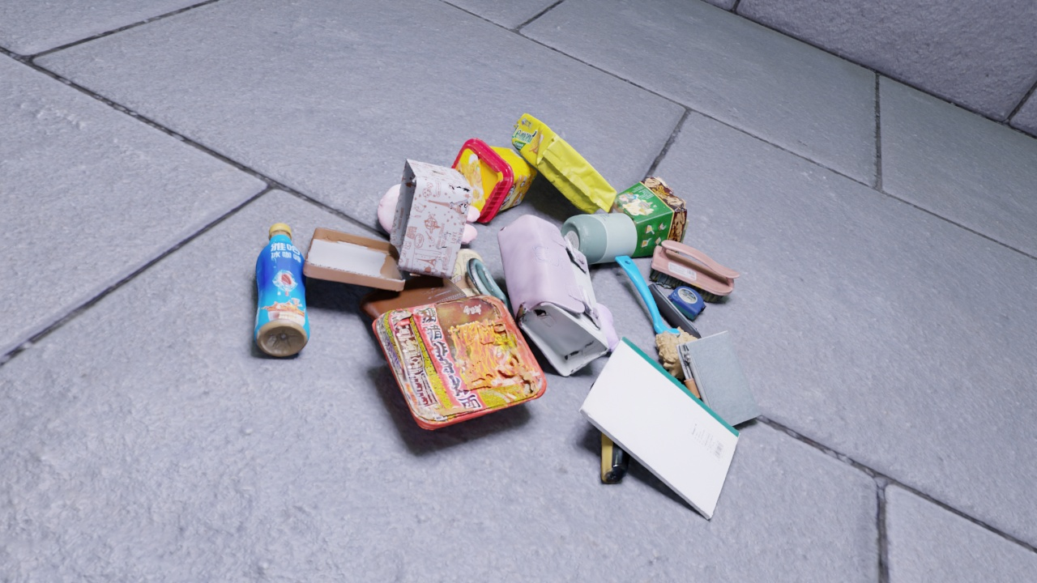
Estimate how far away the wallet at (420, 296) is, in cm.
99.1
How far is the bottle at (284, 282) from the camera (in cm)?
96.9
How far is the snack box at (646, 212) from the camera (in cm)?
130.6
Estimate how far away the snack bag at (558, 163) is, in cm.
131.4
